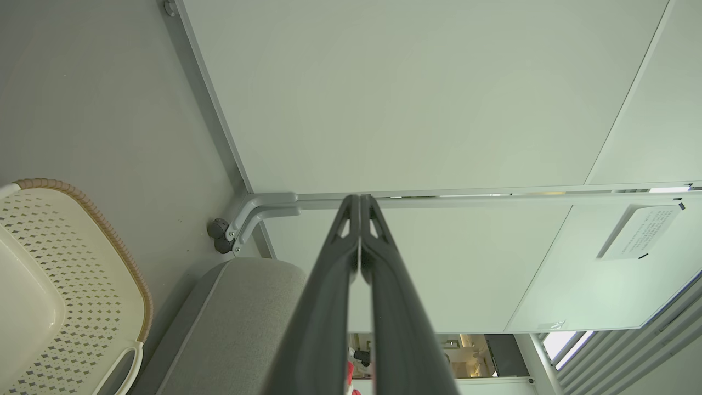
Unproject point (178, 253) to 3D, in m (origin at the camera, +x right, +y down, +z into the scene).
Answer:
(-0.452, 0.167, 0.688)

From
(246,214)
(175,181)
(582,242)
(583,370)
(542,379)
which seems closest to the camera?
(175,181)

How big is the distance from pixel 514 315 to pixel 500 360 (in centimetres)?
319.1

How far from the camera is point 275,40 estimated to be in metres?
0.653

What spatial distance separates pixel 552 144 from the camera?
2.594ft

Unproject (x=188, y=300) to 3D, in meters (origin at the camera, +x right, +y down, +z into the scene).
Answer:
(-0.400, 0.272, 0.645)

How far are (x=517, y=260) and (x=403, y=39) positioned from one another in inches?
38.89

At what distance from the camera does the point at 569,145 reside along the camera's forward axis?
2.593ft

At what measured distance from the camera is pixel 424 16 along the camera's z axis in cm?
60.4

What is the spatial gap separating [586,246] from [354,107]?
1085 millimetres

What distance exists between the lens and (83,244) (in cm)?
36.8

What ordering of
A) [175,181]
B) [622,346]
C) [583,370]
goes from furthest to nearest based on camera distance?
[583,370] > [622,346] > [175,181]

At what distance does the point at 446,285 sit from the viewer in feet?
4.043

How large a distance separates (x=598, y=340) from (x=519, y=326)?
2109 millimetres

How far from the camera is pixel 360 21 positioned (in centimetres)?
61.9

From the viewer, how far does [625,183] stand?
86.5 cm

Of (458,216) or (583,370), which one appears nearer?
(458,216)

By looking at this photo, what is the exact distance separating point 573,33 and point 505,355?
447.7 centimetres

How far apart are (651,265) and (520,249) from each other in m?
0.665

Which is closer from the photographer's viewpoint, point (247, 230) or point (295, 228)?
point (247, 230)

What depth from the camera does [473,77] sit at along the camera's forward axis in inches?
26.96

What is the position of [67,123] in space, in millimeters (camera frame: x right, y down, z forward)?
(-489, -113, 434)

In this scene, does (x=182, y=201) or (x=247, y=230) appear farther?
(x=247, y=230)
